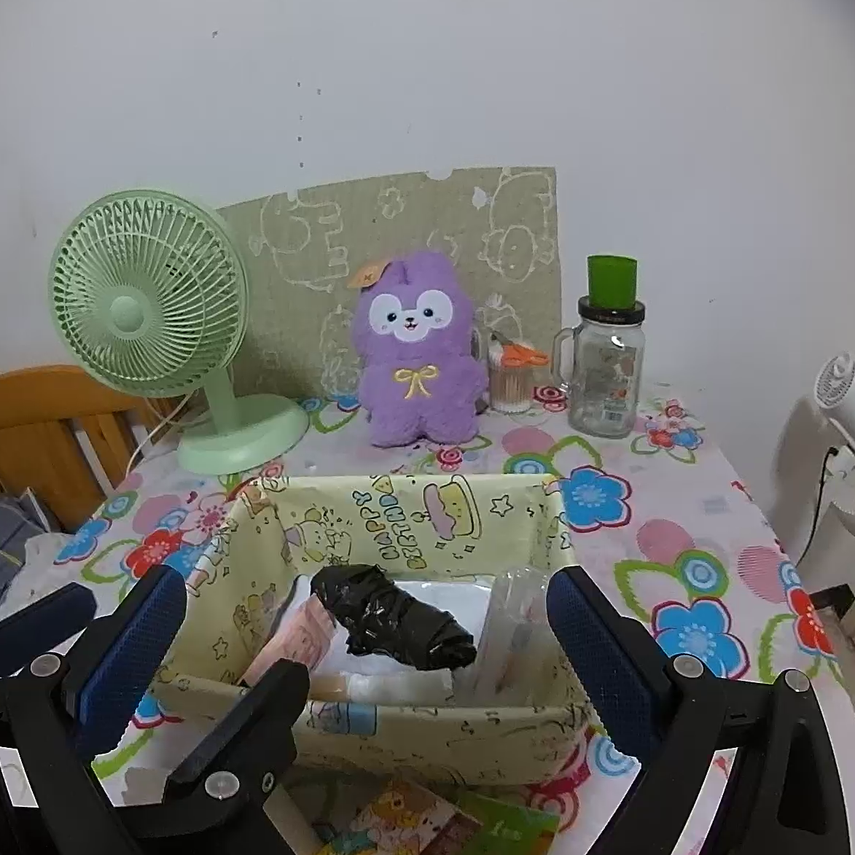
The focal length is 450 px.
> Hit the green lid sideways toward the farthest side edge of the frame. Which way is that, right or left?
left
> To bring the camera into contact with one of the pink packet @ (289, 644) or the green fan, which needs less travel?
the pink packet
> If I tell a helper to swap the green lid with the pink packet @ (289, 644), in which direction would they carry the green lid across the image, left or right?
left
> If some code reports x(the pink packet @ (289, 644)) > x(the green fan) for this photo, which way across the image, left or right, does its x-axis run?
right
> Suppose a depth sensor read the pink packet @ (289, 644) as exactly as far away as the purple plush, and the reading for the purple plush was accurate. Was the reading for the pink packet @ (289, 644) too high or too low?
too high
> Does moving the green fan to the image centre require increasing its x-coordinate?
yes
